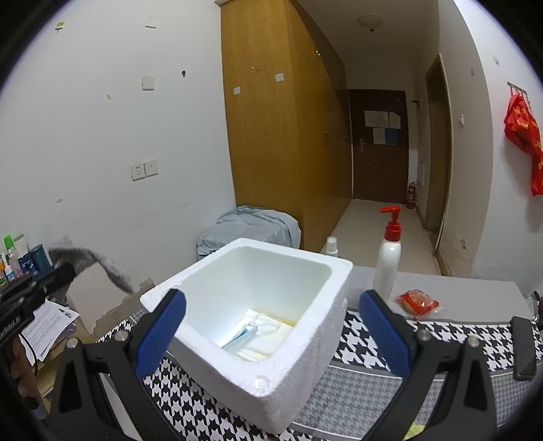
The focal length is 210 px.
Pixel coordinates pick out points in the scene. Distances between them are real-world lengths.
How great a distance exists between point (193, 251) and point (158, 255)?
293 millimetres

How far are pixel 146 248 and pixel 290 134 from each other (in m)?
1.155

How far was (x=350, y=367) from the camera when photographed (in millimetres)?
243

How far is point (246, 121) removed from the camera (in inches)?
54.77

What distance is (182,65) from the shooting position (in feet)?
3.152

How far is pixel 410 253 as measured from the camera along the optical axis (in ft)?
5.913

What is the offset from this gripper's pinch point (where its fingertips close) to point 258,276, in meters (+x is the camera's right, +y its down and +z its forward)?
(-0.021, 0.030, 0.167)

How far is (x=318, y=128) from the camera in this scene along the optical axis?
1612mm

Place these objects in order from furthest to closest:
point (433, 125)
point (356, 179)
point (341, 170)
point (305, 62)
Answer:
point (356, 179)
point (341, 170)
point (433, 125)
point (305, 62)

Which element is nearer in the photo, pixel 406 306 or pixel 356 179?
pixel 406 306

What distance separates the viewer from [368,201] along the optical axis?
350.3 centimetres

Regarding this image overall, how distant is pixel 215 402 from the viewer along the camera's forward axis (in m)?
0.206

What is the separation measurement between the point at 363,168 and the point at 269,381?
385.7 centimetres

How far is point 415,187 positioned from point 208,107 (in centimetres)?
330.1

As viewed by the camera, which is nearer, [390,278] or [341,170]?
[390,278]

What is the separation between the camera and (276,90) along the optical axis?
1182 millimetres

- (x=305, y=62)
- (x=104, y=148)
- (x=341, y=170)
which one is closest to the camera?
(x=104, y=148)

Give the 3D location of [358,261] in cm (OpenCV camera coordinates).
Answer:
(81.4, 28.6, 181.6)

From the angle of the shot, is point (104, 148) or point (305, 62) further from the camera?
point (305, 62)

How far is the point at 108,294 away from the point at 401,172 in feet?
13.422

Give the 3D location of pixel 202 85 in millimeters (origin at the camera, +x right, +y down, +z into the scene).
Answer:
(-495, -1042, 1161)

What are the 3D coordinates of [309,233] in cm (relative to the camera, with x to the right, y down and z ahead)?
(30.3, 2.5, 166.8)

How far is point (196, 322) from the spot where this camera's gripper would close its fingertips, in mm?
169

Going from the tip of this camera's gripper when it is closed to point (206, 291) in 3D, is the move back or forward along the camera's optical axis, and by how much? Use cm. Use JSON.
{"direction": "forward", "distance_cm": 12.1}

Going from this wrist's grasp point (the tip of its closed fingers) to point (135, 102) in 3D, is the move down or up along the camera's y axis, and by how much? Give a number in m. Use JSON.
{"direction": "up", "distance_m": 0.739}

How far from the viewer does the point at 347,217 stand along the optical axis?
9.441 ft

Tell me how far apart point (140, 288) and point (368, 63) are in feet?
14.350
